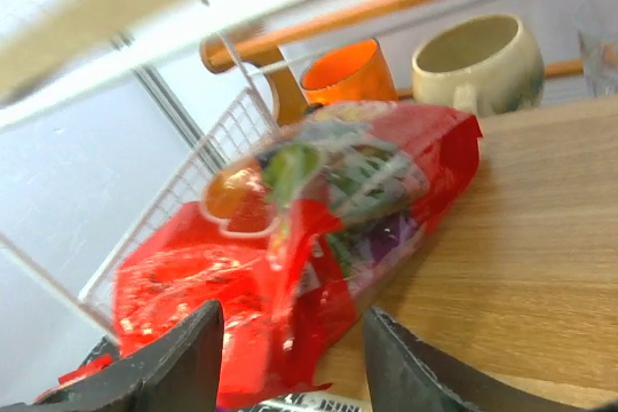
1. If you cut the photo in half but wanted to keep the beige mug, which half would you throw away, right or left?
Left
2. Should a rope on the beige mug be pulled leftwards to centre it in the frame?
Yes
